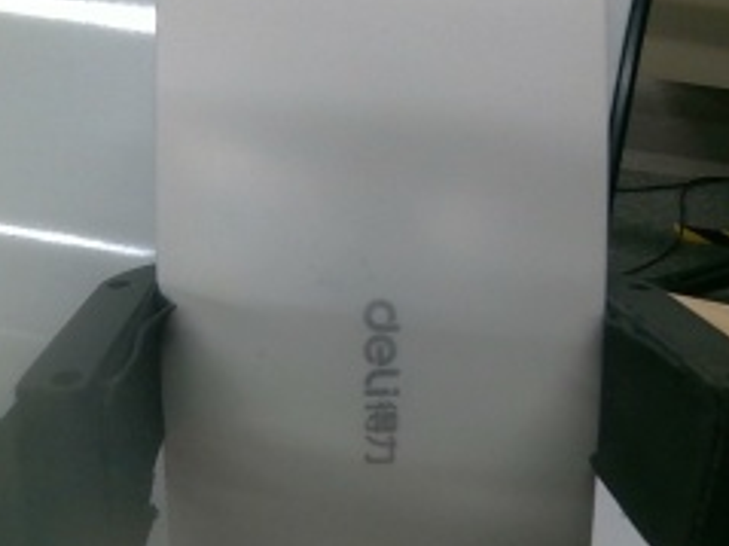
farther from camera: pixel (269, 410) or pixel (700, 32)? pixel (700, 32)
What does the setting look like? indoors, with a shiny pale surface at left
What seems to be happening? gripping a pale deli-branded object
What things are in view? pale deli-branded object, two dark gripper jaws, black cables
What's the camera depth reading for the spot near (376, 300) (m)? 0.088
Pixel (28, 401) — depth (m)? 0.067
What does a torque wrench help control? how tightly a bolt is fastened
